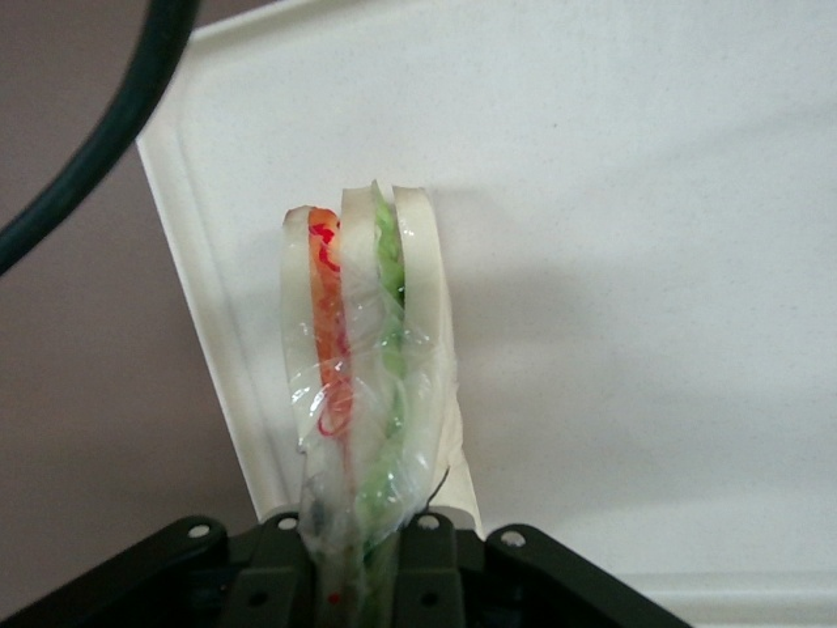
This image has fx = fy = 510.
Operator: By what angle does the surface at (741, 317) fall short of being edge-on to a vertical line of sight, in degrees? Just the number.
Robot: 89
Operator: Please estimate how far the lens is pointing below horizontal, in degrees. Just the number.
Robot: 70
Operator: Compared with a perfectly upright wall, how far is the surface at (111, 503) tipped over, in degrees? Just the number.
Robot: 90
